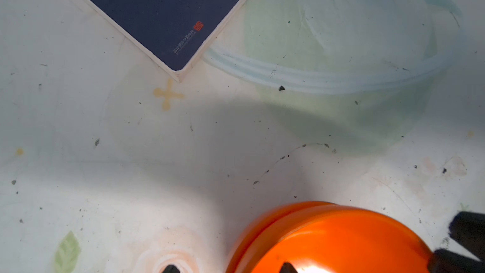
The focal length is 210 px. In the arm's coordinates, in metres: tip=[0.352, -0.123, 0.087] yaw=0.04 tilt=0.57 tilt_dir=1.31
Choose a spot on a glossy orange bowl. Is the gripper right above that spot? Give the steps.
Glossy orange bowl: at (356, 254)
Where the gripper would land: (212, 219)
Offset right in the picture ≈ 0.085 m
Offset up in the picture ≈ -0.011 m
Picture right, in the arm's axes = (cos(yaw), sin(yaw)) = (cos(0.04), sin(0.04)) = (0.999, 0.040)
Picture up, in the arm's axes = (-sin(yaw), cos(yaw)) = (-0.040, 0.999)
Move = offset right * picture right + offset up * picture up = 0.085 * (0.999, 0.040) + (-0.011) * (-0.040, 0.999) = (0.085, -0.008) m
Target = tip + move = (0.352, -0.123) + (0.085, -0.008) = (0.437, -0.131) m
Distance to move = sqrt(0.085^2 + (-0.008)^2) = 0.085 m
Lined up (within 0.02 m)? 0.085 >= 0.02, so no
